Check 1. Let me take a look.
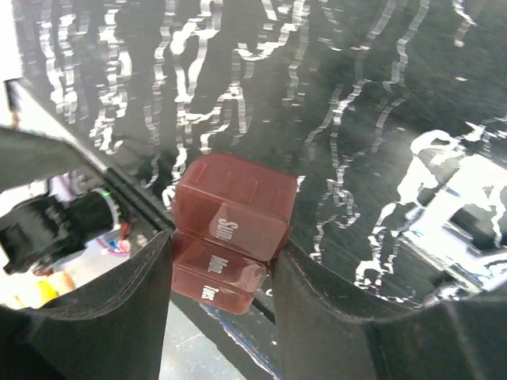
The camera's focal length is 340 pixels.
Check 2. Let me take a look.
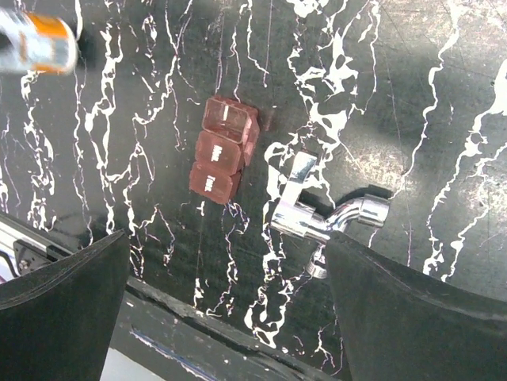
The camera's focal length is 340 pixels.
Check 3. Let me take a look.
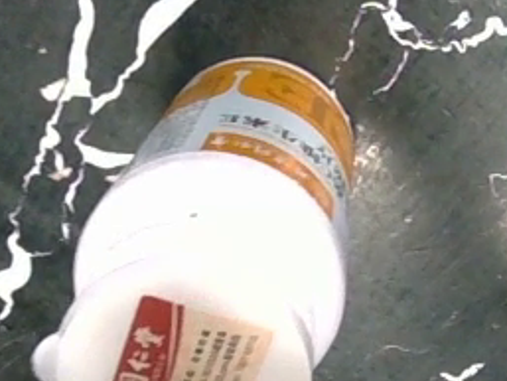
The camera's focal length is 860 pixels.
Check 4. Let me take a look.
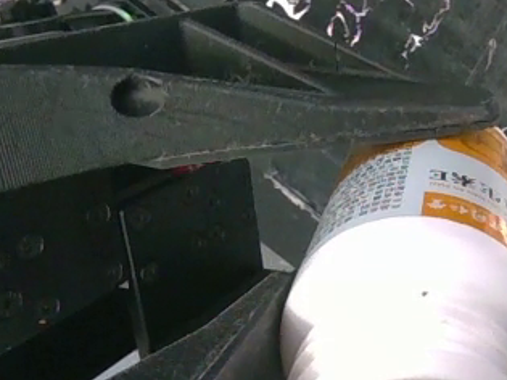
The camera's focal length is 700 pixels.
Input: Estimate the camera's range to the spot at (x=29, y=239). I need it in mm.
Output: 162 mm.
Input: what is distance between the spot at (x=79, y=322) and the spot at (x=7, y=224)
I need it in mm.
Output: 40 mm.
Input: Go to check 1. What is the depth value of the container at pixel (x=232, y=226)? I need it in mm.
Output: 115 mm.
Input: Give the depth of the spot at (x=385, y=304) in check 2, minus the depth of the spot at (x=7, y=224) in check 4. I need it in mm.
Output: -65 mm.
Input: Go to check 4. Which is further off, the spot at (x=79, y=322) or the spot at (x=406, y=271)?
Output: The spot at (x=79, y=322).
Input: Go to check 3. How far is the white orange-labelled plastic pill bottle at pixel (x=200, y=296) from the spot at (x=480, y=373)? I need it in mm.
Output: 148 mm.
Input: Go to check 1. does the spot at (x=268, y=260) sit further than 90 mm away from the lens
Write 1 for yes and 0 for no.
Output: 1
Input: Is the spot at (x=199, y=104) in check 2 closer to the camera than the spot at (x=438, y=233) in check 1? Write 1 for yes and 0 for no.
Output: 0
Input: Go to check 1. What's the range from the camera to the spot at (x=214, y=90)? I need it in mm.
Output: 292 mm.
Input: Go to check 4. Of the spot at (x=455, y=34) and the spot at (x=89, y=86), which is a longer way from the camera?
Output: The spot at (x=455, y=34).
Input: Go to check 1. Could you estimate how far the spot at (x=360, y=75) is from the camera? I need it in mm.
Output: 217 mm.
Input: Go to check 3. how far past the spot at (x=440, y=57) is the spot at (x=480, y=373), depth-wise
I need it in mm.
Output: 33 mm.
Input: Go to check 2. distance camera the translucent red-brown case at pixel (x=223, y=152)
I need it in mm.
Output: 280 mm.
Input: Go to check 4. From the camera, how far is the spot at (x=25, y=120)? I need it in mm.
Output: 138 mm.
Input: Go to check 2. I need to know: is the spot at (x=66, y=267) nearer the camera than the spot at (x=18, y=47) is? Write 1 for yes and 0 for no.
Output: 1
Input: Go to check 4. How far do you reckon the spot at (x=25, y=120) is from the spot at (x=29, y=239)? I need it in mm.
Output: 33 mm.
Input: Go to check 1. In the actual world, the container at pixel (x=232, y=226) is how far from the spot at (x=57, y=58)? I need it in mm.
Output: 450 mm.
